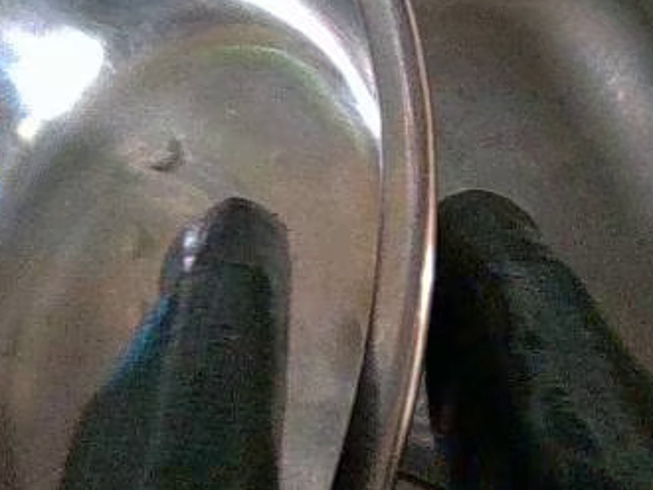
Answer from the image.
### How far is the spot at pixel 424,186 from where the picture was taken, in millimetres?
about 79 mm

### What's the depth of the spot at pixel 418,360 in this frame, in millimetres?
about 73 mm

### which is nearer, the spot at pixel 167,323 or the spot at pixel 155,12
the spot at pixel 167,323

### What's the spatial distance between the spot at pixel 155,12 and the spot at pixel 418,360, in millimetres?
about 121 mm

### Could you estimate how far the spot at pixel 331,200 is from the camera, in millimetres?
about 134 mm

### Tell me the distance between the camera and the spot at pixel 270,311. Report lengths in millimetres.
about 76 mm

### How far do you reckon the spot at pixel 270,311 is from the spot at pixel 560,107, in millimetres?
about 243 mm

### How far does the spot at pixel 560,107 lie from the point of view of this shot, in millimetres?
about 294 mm

